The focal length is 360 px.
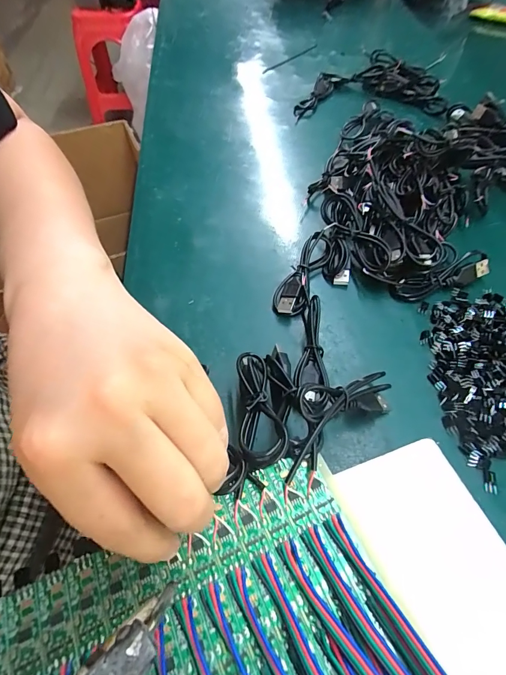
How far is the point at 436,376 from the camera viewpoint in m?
0.245

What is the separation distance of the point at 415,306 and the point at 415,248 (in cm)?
4.6

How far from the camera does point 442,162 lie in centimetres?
36.1

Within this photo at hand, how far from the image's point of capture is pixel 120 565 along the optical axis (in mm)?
156

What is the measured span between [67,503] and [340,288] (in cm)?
24.5

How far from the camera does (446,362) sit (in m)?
0.246

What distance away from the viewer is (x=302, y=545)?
16.0 centimetres

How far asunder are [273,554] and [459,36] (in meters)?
1.000

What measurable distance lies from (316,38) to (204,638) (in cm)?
81.2

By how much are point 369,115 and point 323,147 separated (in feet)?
0.281

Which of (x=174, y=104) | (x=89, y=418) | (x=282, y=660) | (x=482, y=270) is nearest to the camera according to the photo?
(x=89, y=418)

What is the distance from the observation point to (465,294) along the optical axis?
0.284 m

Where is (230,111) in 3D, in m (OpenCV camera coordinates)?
(-0.030, -0.297, 0.470)

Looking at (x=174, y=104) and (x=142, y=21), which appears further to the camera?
(x=142, y=21)

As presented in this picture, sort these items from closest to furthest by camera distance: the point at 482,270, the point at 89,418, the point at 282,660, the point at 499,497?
the point at 89,418 → the point at 282,660 → the point at 499,497 → the point at 482,270

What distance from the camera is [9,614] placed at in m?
0.146

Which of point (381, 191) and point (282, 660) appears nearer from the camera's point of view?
point (282, 660)

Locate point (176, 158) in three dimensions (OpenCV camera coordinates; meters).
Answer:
(-0.086, -0.201, 0.401)

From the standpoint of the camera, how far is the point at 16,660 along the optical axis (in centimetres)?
13.8

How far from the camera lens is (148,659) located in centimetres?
11.6

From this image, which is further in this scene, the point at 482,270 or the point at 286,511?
the point at 482,270

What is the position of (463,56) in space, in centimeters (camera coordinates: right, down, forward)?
(41.9, -56.1, 71.2)

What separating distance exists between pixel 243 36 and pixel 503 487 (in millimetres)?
759
